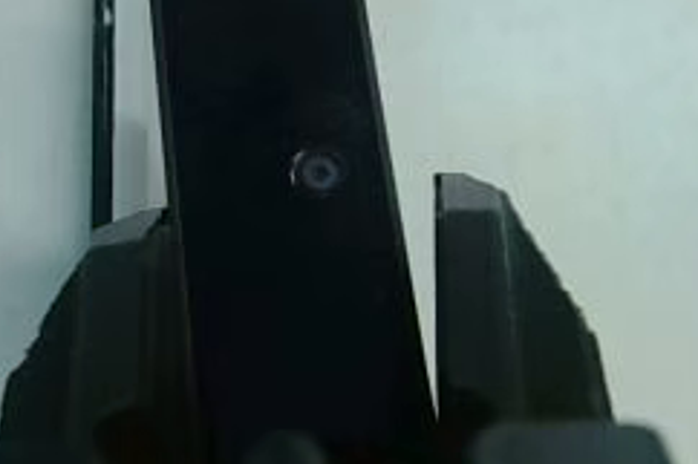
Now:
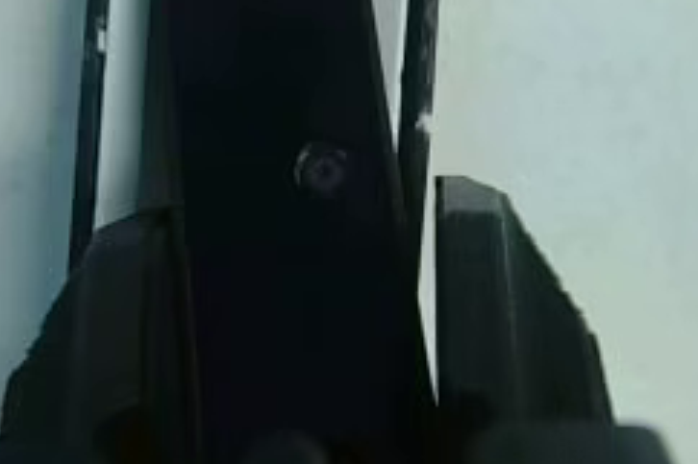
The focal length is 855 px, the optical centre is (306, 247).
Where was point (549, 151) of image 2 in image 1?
[491, 89]
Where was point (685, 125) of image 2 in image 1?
[607, 54]
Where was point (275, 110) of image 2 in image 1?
moved
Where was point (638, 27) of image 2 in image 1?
out of view
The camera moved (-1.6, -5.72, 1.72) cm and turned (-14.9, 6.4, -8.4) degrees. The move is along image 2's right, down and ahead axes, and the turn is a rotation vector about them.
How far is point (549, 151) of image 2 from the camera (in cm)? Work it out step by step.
Match in image 1: (491, 89)
Lens distortion: small
Without the rotation = (491, 89) rotated by (14.9, -6.4, 8.4) degrees = (443, -127)
Disparity in y = -127 - 151 = -278 px
Pixels from centre = -127 - 247 = -374 px
Depth = (focal length * move down - pixels from centre * move ahead) / disparity = (855 * (-5.72) - (-374) * 1.72) / (-278) = (-4890.6 - (-643.28)) / (-278) = -4247.32 / (-278) = 15.3 cm
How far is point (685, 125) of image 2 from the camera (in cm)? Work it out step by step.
Match in image 1: (607, 54)
Lens distortion: small
Without the rotation = (607, 54) rotated by (14.9, -6.4, 8.4) degrees = (568, -144)
Disparity in y = -144 - 125 = -269 px
Pixels from centre = -144 - 247 = -391 px
Depth = (focal length * move down - pixels from centre * move ahead) / disparity = (855 * (-5.72) - (-391) * 1.72) / (-269) = (-4890.6 - (-672.52)) / (-269) = -4218.08 / (-269) = 15.7 cm
